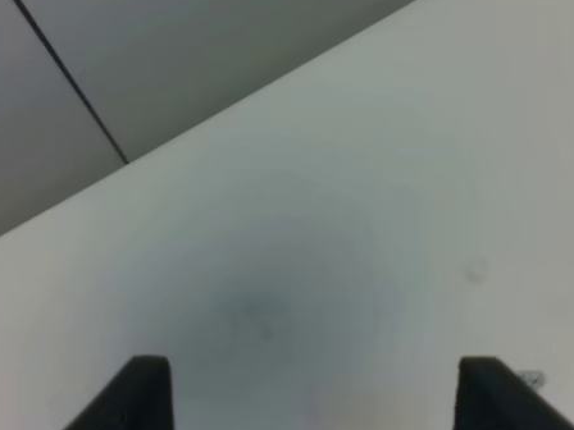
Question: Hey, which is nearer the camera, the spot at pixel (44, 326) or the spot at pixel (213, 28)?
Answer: The spot at pixel (44, 326)

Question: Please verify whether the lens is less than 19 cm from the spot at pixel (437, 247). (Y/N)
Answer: N

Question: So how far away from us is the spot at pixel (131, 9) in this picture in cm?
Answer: 43.6 cm

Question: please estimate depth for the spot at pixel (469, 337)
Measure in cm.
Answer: 38.0 cm

